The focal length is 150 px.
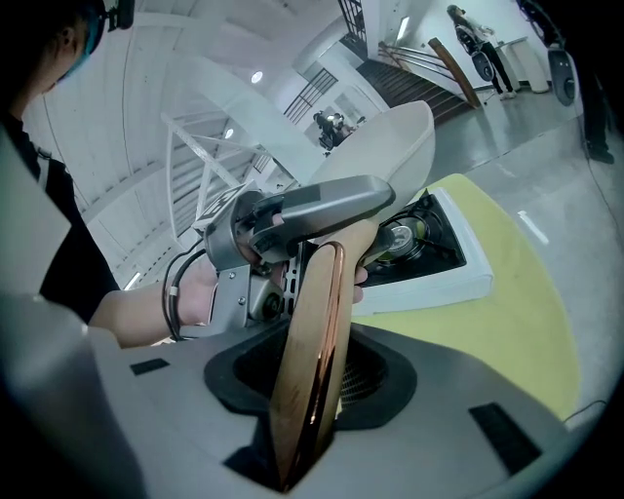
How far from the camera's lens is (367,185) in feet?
0.30

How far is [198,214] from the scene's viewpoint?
112.1cm

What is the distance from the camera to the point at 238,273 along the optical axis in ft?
0.34

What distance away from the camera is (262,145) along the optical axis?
1.01 meters

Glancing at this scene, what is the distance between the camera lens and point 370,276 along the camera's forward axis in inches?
11.48

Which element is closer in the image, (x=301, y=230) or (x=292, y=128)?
(x=301, y=230)

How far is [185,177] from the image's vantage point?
3.820 ft

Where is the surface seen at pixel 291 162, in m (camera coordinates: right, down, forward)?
(-0.158, -0.688, 1.069)

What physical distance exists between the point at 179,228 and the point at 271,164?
6.65 metres

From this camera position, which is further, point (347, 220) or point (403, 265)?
point (403, 265)

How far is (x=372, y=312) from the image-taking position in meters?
0.29

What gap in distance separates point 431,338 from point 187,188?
215.6 cm

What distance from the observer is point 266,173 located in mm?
7311

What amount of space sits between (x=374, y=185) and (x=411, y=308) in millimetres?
255

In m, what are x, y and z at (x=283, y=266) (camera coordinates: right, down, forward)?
(-0.028, 0.018, 0.149)

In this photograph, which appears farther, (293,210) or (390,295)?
(390,295)

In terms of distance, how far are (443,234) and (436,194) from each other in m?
0.14
